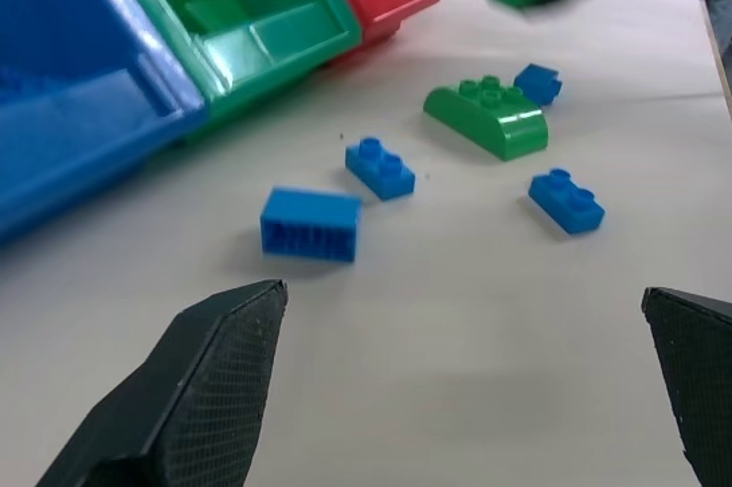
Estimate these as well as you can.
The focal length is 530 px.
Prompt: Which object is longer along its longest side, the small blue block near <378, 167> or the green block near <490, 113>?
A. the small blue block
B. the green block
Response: B.

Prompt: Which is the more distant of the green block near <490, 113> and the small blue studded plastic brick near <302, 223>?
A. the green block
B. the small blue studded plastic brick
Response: A.

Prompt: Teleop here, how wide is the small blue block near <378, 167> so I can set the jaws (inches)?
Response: 0.7 inches

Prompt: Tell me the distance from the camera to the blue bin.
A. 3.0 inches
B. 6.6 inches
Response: B.

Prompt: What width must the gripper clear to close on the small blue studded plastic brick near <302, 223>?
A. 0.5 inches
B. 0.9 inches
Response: B.

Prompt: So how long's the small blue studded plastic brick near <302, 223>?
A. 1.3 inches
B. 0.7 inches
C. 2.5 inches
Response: A.

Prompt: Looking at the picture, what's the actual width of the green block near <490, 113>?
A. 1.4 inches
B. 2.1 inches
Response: A.

